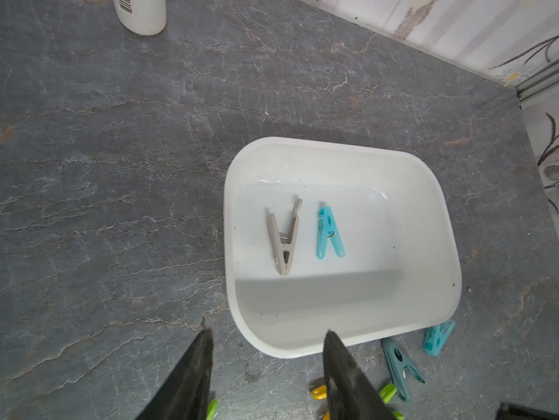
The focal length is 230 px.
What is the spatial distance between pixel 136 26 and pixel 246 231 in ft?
0.75

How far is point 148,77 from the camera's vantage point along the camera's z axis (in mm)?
237

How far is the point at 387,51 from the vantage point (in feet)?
1.33

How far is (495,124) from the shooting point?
0.48 m

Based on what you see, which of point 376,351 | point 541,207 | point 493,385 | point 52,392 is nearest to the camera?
point 52,392

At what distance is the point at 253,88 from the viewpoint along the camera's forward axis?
11.18 inches

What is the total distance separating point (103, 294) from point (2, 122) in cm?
16.0

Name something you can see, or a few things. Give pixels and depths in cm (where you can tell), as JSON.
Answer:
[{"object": "barcode label", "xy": [124, 5]}, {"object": "teal clothespin", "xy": [328, 232], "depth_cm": 27.1}, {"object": "grey clothespin", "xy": [282, 240], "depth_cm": 24.5}, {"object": "white plastic bottle", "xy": [146, 16], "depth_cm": 22.7}]

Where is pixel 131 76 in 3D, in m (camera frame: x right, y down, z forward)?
(-0.153, -0.129, 0.230)

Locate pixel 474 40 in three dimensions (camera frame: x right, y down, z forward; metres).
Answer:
(0.382, -0.312, 0.481)

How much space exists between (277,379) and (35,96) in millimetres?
327

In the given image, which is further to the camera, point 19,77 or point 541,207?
point 541,207

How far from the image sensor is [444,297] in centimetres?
25.1

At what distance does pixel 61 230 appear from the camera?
18.2cm

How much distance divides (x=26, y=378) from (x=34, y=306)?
0.04m

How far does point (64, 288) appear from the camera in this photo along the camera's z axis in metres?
0.17

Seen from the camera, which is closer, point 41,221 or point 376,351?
point 41,221

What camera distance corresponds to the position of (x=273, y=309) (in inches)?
9.14
